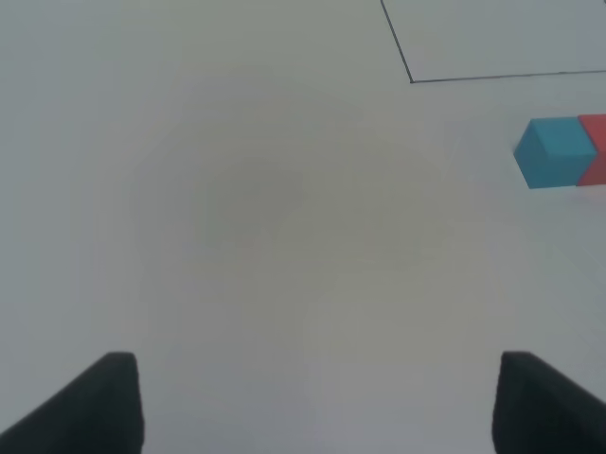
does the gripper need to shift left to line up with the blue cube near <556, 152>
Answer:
no
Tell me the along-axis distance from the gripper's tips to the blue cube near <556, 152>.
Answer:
32.1 cm along the approach axis.
